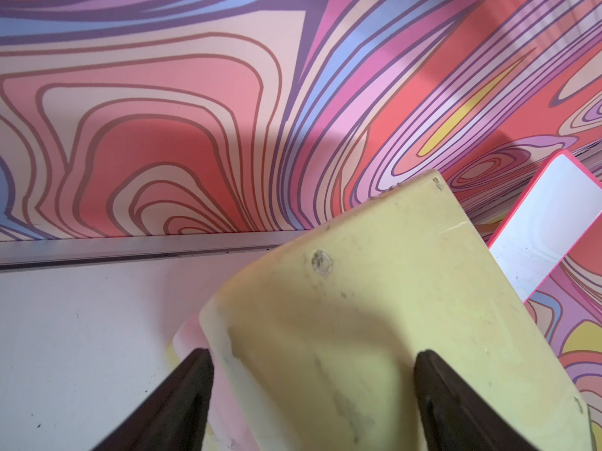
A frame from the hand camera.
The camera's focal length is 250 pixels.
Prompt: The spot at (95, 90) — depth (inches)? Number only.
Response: 6.4

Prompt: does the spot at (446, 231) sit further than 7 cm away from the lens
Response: yes

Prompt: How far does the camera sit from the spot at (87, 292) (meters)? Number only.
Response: 0.247

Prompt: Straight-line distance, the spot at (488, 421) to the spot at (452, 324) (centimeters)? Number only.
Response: 6.9

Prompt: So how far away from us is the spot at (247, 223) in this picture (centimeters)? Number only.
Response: 35.1

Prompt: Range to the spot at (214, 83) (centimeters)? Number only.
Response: 18.0

